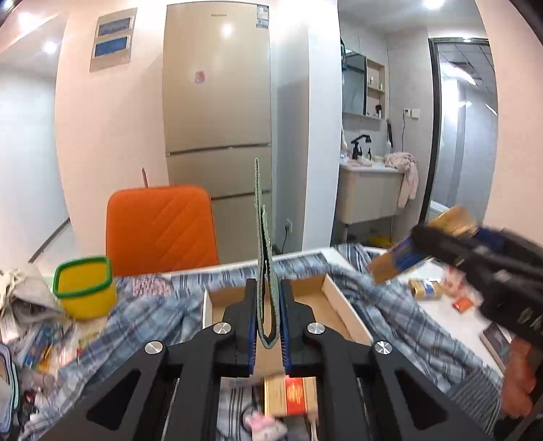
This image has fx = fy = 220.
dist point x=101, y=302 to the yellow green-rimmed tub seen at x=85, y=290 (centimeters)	4.2
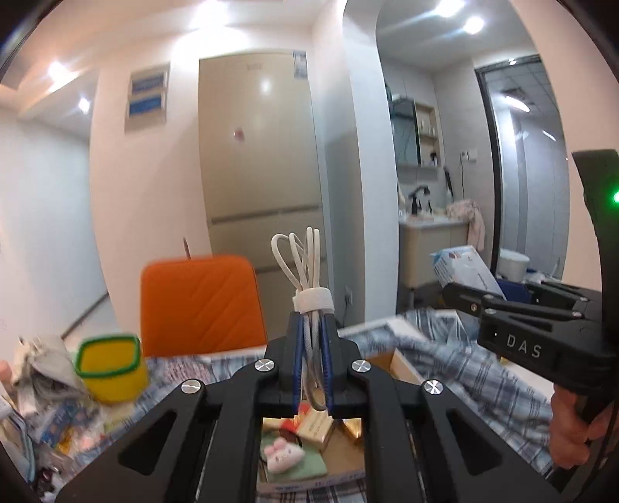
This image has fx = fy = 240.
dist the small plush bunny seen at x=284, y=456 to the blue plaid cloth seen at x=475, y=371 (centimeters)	29.7
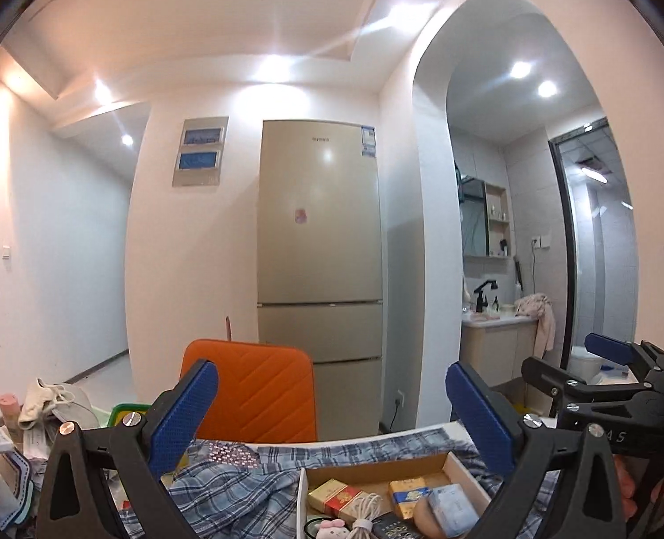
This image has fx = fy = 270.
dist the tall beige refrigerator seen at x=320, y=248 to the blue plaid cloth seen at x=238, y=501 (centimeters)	92.9
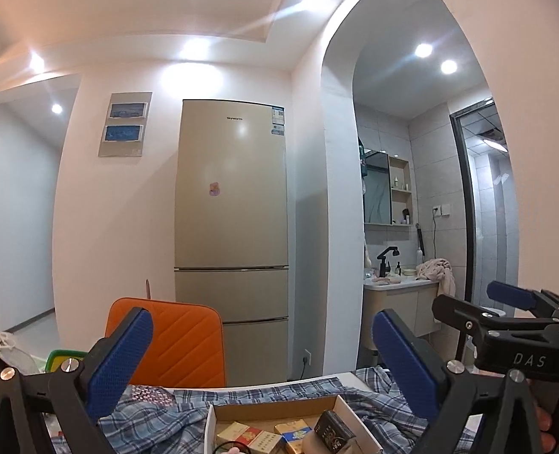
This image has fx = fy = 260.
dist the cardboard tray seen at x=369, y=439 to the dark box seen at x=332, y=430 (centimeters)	7.3
